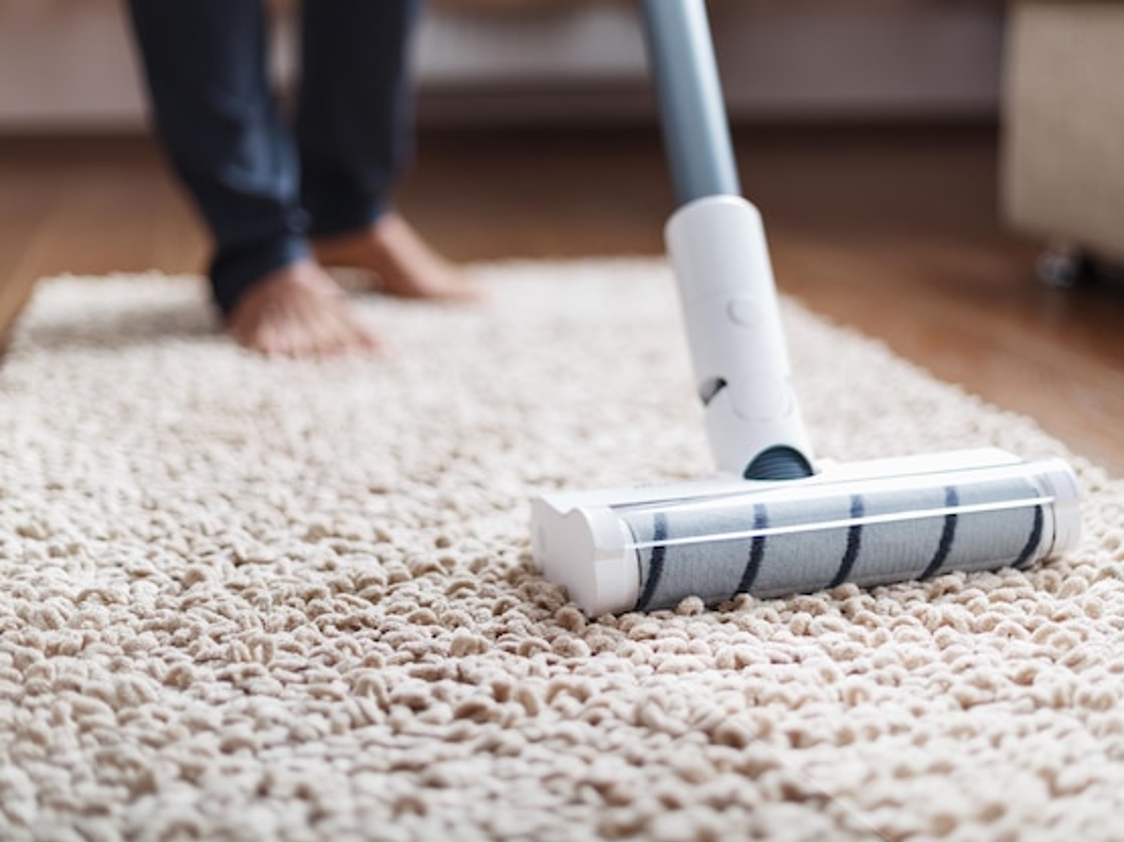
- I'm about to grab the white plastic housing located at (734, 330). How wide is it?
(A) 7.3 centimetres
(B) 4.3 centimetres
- (B) 4.3 centimetres
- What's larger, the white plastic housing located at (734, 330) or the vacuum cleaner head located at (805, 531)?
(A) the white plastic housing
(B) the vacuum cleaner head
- (B) the vacuum cleaner head
